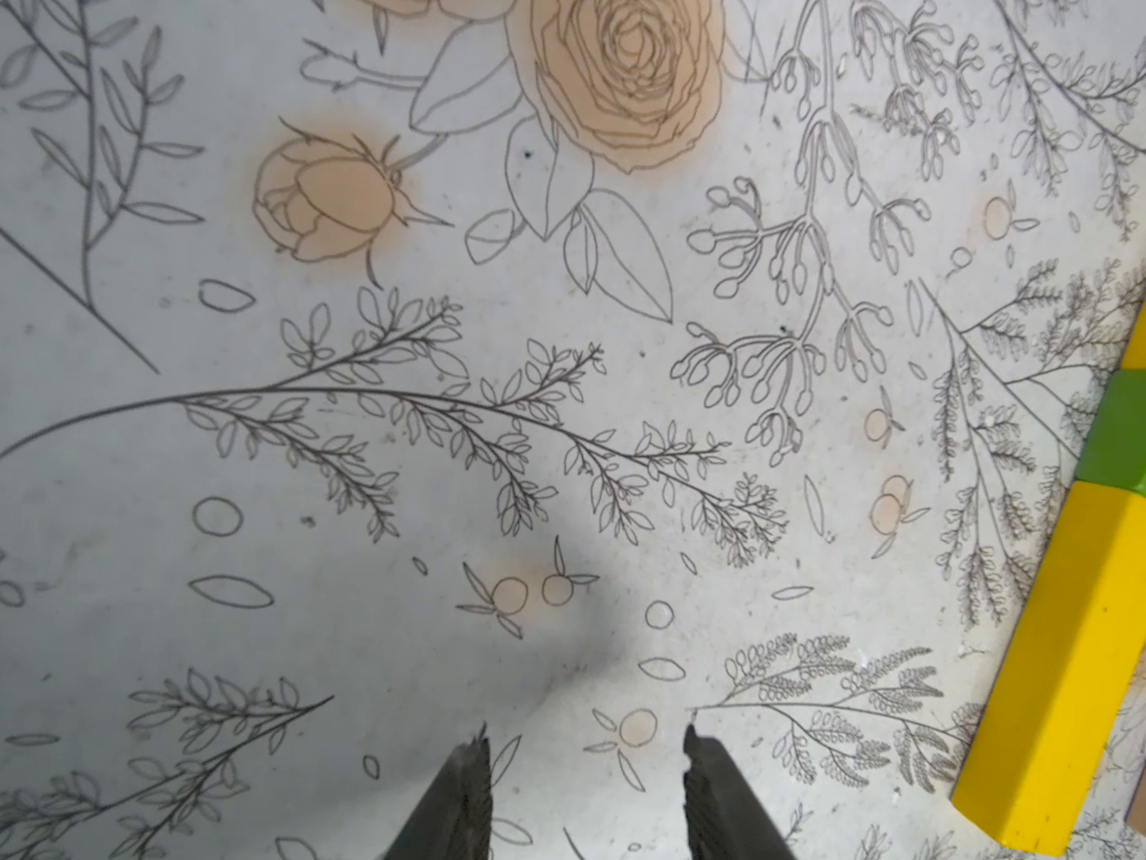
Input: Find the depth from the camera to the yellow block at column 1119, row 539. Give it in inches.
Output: 6
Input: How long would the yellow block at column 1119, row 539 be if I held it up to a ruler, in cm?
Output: 9
